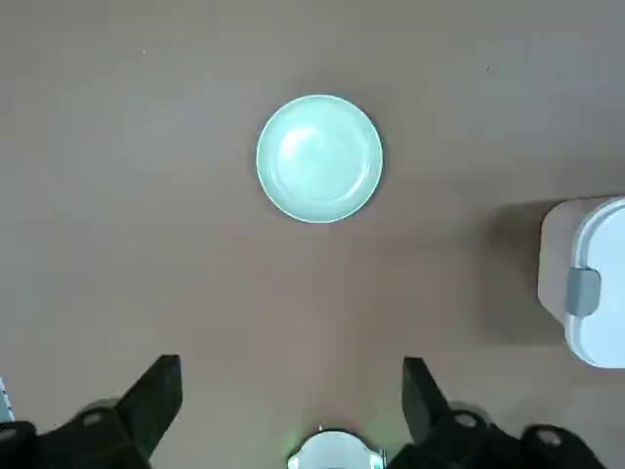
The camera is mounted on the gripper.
**Question:** Is the plate at pixel (319,159) narrow enough for the fingers, given they open to 40 cm?
**Answer:** yes

**Question:** What horizontal direction, left or right, takes the box at pixel (586,283) to the plate at pixel (319,159) in this picture?
**Answer:** left

**Question:** Take the plate at pixel (319,159) as the reference point: in the frame, is the box at pixel (586,283) up or down from it?
**Answer:** down

